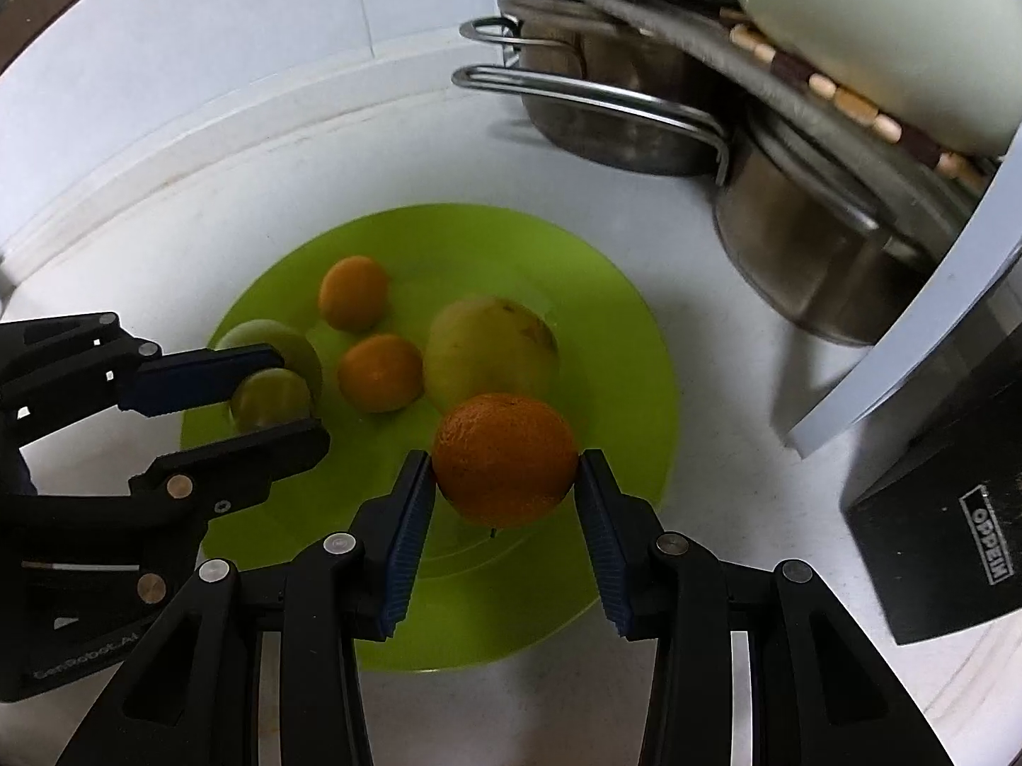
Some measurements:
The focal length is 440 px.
[request] Is the small orange at (504, 452)'s width bigger than 20 millimetres?
A) No
B) Yes
[reply] B)
[request] Estimate the distance that separates the small orange at (504, 452) and the green plate at (488, 595).
A) 108 millimetres
B) 61 millimetres
C) 34 millimetres
D) 192 millimetres
[reply] B)
[request] So which is further, the small orange at (504, 452) or the green plate?
A) the small orange
B) the green plate
[reply] B)
